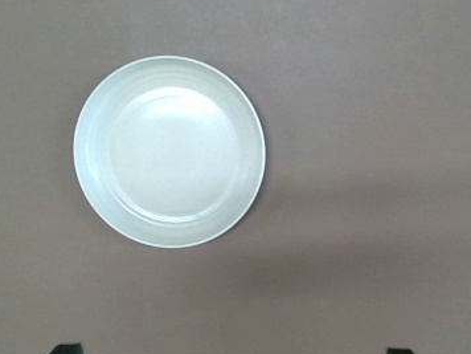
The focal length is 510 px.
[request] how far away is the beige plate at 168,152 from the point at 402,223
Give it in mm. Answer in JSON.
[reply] {"estimate_mm": 264}
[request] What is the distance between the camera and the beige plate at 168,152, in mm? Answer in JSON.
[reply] {"estimate_mm": 555}
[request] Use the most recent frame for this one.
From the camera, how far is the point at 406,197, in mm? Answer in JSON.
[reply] {"estimate_mm": 541}
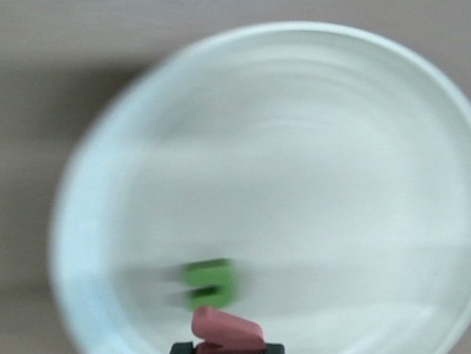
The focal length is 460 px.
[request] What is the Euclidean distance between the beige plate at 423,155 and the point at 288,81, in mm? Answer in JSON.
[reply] {"estimate_mm": 74}
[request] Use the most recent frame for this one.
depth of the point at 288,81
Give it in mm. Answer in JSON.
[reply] {"estimate_mm": 197}
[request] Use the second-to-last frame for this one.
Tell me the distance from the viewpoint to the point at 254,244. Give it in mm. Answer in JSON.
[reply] {"estimate_mm": 565}
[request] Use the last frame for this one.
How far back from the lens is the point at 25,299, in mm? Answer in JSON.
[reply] {"estimate_mm": 216}
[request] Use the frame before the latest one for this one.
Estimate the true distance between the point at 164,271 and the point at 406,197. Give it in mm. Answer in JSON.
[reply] {"estimate_mm": 278}
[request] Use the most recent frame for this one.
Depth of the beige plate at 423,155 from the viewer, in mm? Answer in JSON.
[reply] {"estimate_mm": 212}
